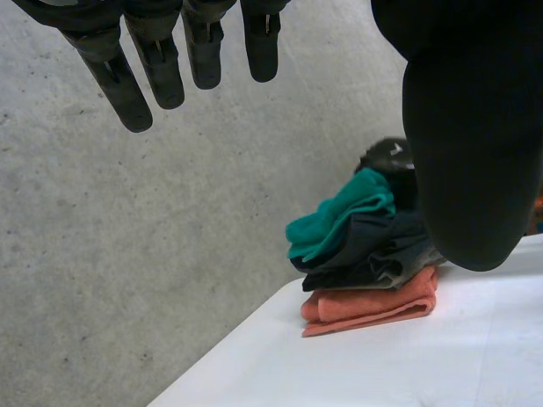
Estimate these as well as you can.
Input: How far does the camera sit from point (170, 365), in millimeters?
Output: Somewhere near 677 mm.
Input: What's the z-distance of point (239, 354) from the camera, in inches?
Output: Looks like 25.6 in.
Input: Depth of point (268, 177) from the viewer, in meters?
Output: Looks like 1.035 m.
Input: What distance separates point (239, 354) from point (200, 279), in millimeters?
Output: 200 mm
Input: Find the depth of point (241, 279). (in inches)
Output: 33.8 in from the camera.
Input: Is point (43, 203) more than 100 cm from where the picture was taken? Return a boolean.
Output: False
